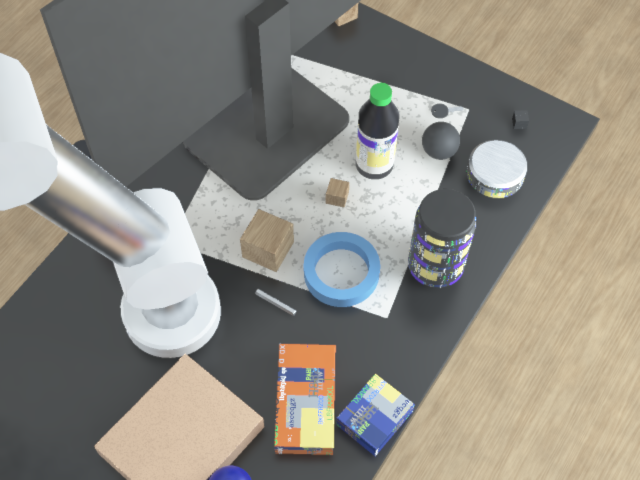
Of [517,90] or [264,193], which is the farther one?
[517,90]

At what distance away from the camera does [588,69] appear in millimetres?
2566

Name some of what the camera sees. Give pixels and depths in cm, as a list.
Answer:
- monitor [191, 75]: 125.8 cm
- ball [440, 140]: 144.5 cm

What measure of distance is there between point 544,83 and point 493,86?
3.412 feet

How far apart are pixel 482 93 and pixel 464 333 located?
1.360 feet

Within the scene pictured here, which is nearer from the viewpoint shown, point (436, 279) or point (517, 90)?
point (436, 279)

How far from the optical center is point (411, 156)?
1.493m

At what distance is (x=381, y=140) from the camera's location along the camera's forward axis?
1.386 m

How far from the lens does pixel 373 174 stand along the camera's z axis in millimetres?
1461

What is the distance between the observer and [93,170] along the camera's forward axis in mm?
1017

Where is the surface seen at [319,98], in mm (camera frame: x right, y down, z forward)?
(-1, -219, 1534)

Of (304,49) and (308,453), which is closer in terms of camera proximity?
(308,453)

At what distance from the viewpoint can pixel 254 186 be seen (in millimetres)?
1454

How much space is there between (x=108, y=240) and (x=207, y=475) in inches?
13.16

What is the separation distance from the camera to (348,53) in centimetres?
159.3

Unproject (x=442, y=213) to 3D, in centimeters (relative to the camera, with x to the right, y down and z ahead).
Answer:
(15.8, -3.4, 127.6)

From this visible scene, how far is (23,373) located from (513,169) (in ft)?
2.437

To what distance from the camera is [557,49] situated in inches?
102.30
